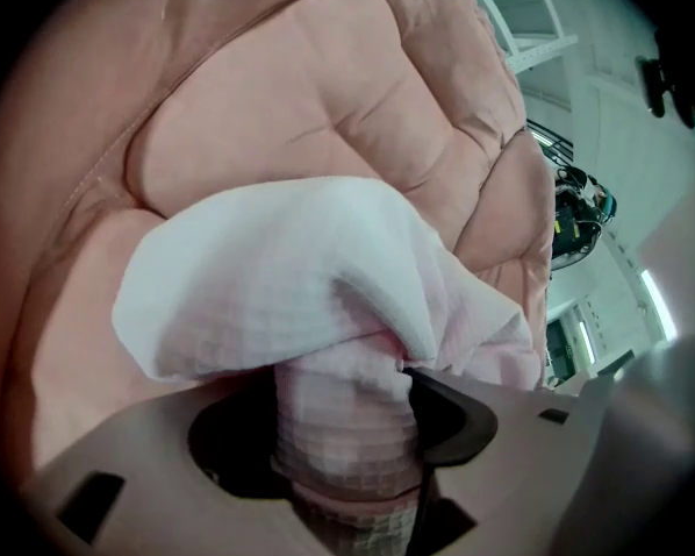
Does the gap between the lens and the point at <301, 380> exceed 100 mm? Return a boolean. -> false
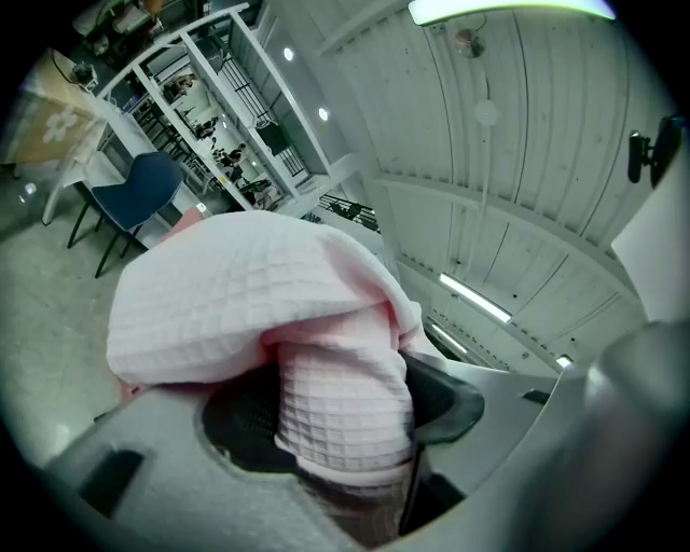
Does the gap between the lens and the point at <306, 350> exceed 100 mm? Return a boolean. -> false
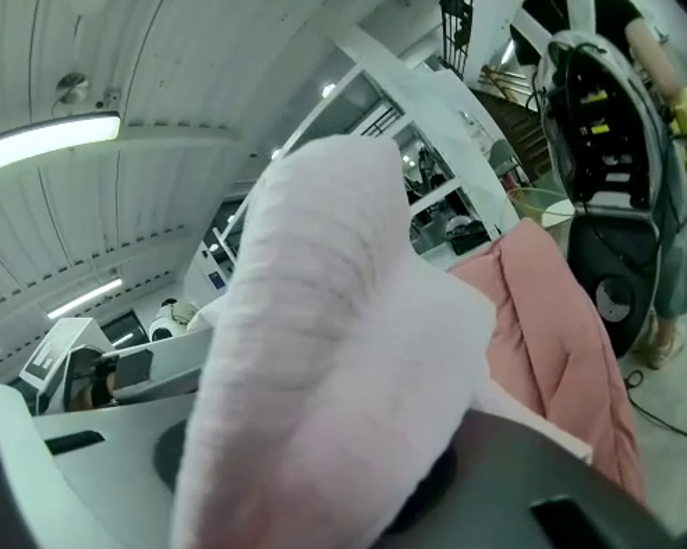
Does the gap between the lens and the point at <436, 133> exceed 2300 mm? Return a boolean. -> false
